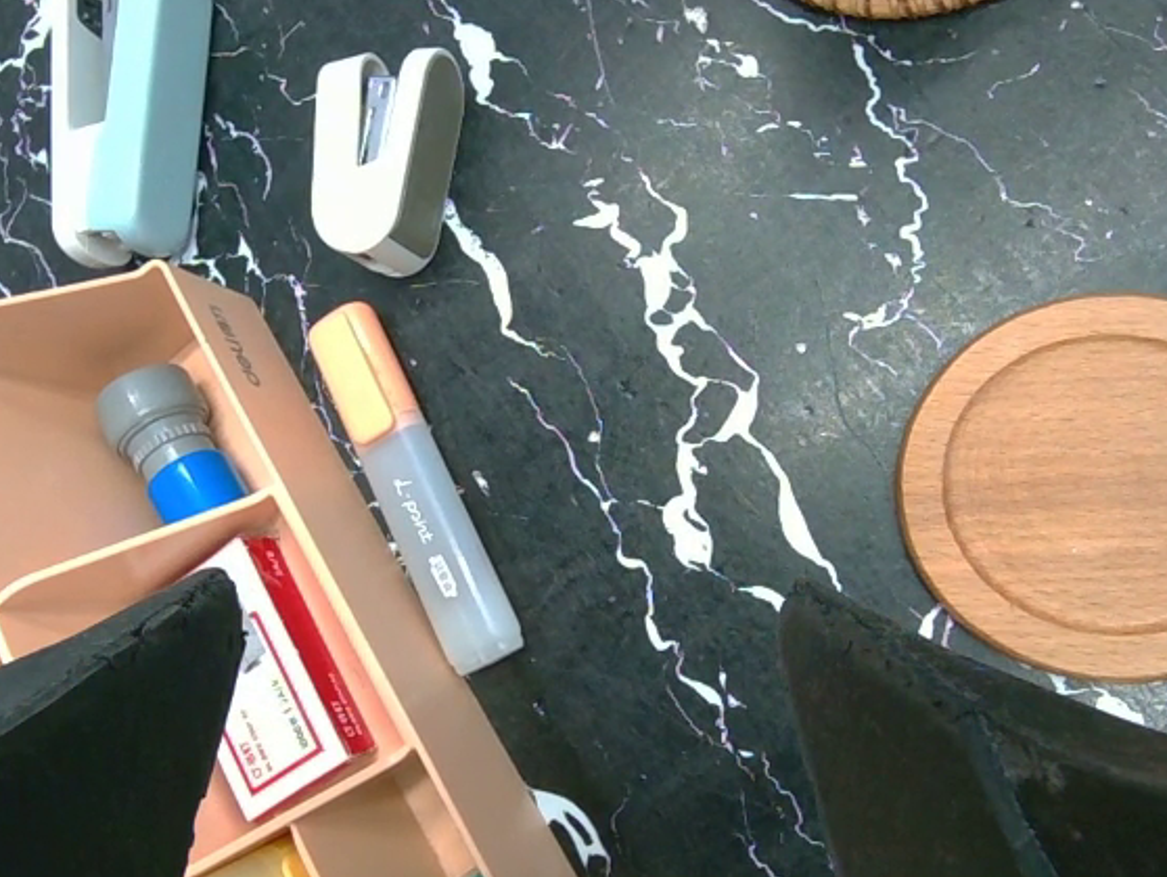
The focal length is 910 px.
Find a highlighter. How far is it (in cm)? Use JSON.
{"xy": [415, 497], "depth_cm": 26.3}
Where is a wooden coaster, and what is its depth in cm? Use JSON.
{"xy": [1119, 484], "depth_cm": 20.7}
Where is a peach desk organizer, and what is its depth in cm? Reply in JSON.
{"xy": [281, 515], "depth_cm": 25.9}
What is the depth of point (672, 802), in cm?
24.4
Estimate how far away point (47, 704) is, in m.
0.09
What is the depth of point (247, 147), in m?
0.31
